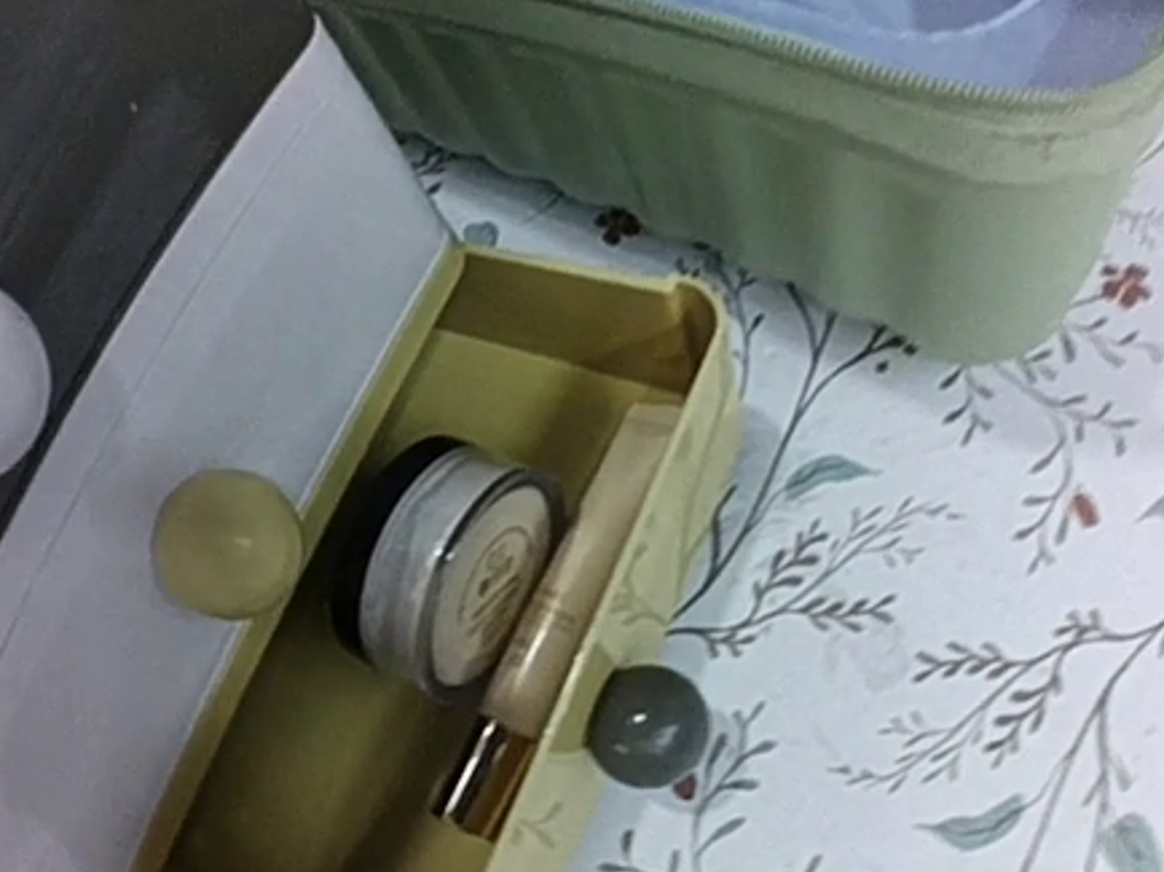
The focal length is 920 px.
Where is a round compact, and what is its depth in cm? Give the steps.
Position in the image: (454, 529)
Opposite edges: (384, 668), (490, 457)
Size in pixels = √((490 − 384)² + (668 − 457)²) = 236 px
Real size ≈ 5.5 cm
Depth = focal length × real size / size in pixels = 920 × 5.5 / 236 = 21.4 cm
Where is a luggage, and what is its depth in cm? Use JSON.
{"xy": [907, 138], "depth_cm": 15.5}
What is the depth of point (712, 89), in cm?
18.0
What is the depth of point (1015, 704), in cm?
21.0
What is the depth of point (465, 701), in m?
0.222
